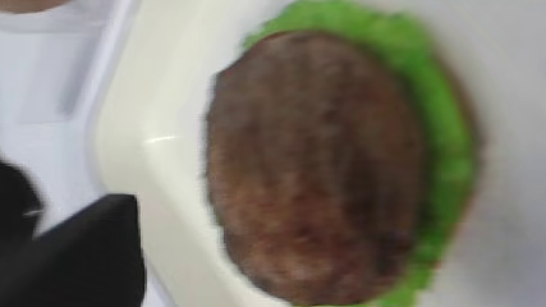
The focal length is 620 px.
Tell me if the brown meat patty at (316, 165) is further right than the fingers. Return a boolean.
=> false
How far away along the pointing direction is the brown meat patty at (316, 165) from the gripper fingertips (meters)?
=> 0.055
